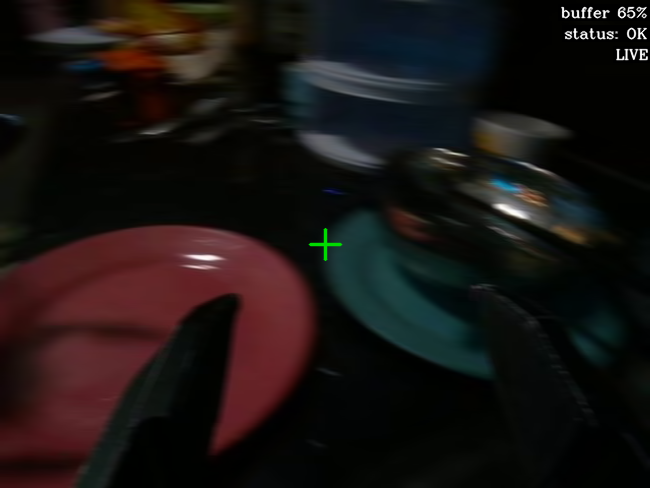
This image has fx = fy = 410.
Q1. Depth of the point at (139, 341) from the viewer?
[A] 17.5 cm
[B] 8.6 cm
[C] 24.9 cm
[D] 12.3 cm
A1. [C]

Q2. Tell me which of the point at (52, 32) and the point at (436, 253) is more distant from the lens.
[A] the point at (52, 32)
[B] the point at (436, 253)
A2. [A]

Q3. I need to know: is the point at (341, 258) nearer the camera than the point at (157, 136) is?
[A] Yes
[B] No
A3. [A]

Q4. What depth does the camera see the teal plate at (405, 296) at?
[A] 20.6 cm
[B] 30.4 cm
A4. [B]

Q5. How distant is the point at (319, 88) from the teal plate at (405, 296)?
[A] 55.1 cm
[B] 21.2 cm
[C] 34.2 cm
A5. [C]

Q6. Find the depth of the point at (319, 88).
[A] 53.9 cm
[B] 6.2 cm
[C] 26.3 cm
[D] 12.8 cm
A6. [A]

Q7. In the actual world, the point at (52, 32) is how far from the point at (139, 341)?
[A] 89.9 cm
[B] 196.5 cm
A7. [A]

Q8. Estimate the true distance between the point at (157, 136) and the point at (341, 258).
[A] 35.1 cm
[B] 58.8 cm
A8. [A]

